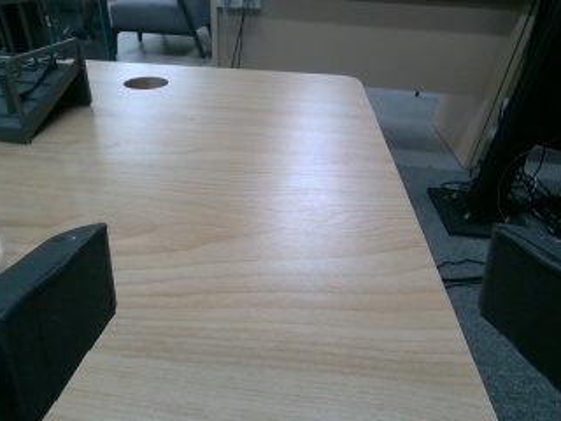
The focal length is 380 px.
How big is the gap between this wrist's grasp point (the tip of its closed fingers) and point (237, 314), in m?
0.069

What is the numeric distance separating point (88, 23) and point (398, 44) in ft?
4.432

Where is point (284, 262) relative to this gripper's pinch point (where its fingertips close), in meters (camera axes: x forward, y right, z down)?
(0.081, -0.002, 0.020)

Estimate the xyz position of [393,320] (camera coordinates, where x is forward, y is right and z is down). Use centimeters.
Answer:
(16.8, 4.9, 4.8)

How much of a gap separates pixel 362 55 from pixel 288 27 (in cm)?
31.0

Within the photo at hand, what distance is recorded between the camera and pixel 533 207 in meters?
1.363

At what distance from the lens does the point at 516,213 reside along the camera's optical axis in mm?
1371

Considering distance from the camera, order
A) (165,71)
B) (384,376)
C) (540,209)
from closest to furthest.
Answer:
(384,376) < (165,71) < (540,209)

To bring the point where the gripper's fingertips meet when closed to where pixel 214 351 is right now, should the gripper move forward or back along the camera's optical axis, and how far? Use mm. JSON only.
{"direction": "forward", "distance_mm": 36}

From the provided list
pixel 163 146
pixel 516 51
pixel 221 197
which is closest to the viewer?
pixel 221 197

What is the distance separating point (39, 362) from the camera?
2.32 inches

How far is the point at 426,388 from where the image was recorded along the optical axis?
0.469 feet

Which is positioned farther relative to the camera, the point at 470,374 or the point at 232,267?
the point at 232,267

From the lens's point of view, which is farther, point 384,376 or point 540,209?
point 540,209

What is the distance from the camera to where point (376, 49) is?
1507mm

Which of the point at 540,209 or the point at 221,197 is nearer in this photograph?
the point at 221,197

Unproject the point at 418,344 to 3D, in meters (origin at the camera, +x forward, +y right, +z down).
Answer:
(0.159, 0.056, 0.055)

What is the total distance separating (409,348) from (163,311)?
104 millimetres

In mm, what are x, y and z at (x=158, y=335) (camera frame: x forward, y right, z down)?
(153, -50, 51)

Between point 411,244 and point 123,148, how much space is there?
21.8 cm

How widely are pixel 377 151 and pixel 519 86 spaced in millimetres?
1087

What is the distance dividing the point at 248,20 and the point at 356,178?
4.623 feet

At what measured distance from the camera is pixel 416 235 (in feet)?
0.721

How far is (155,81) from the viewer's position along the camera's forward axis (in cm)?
43.4

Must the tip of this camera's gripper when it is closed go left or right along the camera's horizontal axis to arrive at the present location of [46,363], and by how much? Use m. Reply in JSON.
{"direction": "left", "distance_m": 0.042}

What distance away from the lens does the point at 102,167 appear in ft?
0.859

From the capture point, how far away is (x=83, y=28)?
5.368 feet
